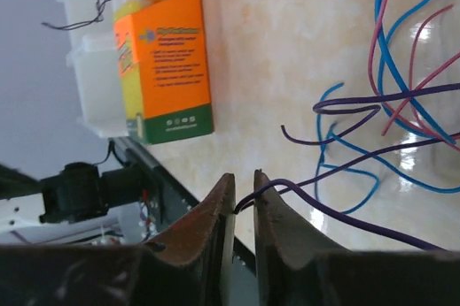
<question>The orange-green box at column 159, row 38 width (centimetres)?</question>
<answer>8.7 centimetres wide.</answer>
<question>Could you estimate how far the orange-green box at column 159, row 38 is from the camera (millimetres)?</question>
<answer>Somewhere near 299 millimetres.</answer>
